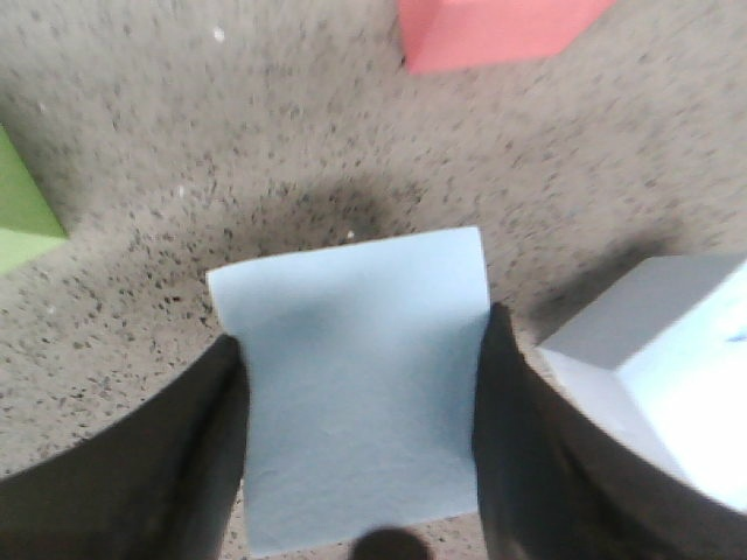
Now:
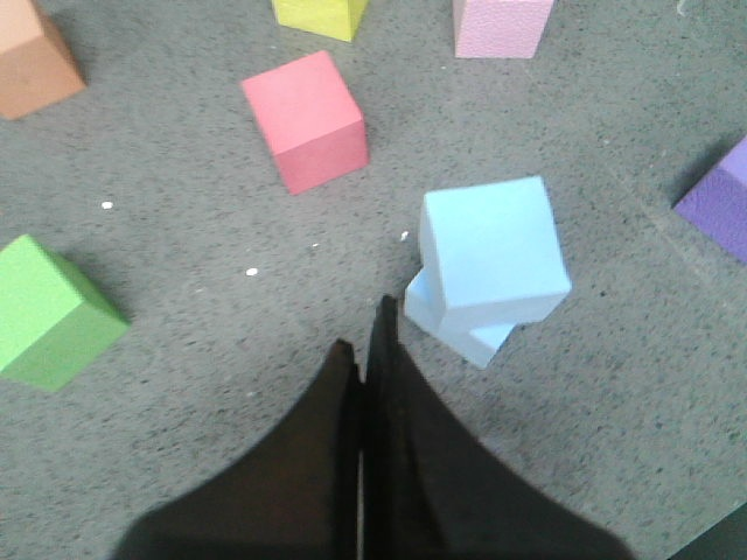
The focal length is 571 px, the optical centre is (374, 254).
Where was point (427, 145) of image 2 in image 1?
[657, 57]
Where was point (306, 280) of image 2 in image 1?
hidden
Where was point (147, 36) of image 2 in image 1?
out of view
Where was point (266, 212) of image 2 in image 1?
[355, 98]
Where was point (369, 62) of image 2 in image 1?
out of view
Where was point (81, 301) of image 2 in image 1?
out of view
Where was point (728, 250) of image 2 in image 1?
out of view
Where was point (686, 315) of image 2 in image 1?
out of view
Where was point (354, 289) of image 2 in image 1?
hidden
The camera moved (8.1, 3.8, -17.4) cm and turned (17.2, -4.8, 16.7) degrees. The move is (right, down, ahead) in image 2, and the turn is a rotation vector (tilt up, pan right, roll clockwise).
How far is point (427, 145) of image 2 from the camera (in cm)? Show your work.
In image 1: (657, 57)
Lens distortion: small
Without the rotation = (657, 57) rotated by (-17.2, 4.8, -16.7) degrees = (651, 154)
Shift in x = 651 - 427 = 224 px
Pixels from centre = 651 - 374 = 277 px
Depth = (focal length * move right - pixels from centre * move ahead) / shift = (571 * 8.1 - 277 * (-17.4)) / 224 = (4625.1 - (-4819.8)) / 224 = 9444.9 / 224 = 42.2 cm
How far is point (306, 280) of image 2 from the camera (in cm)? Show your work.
In image 1: hidden, so can't triangulate
Depth by eye ≈ 38.7 cm
